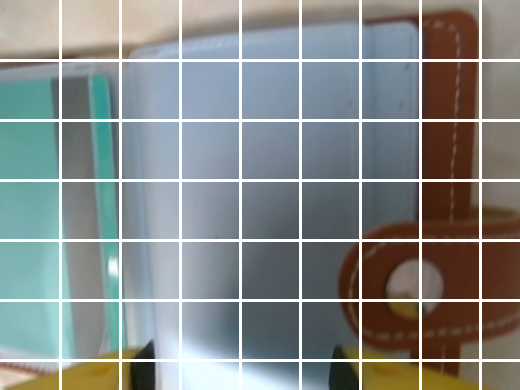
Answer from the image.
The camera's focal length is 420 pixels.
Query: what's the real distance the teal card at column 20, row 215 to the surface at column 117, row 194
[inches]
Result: 1.5 in.
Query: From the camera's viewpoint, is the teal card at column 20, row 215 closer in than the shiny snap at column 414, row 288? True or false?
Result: False.
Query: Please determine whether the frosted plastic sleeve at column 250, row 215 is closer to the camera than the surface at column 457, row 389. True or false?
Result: False.
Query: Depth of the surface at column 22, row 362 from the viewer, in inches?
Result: 5.4 in.
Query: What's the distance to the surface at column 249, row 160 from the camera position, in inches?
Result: 3.9 in.
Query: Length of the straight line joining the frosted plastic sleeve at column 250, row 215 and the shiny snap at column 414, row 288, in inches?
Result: 1.6 in.
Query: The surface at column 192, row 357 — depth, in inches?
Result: 4.4 in.
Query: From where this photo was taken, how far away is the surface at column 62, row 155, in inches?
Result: 4.7 in.
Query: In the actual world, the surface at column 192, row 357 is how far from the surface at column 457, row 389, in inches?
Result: 2.7 in.
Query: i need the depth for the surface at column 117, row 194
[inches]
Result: 4.5 in.
